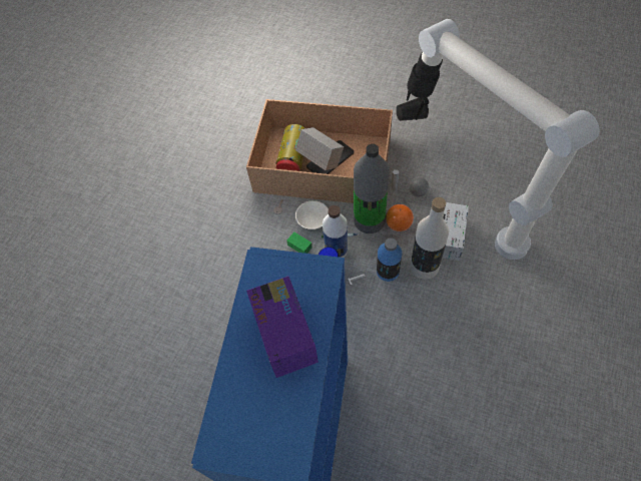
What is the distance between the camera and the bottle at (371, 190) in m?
1.36
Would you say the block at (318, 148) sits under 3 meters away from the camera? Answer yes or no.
yes
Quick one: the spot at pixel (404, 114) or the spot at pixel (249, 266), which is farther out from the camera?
spot at pixel (404, 114)
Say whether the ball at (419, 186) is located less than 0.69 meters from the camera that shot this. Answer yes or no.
no
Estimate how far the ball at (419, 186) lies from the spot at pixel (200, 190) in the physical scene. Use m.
0.64
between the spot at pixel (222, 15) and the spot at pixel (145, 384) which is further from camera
spot at pixel (222, 15)
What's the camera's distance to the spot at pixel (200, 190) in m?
1.64
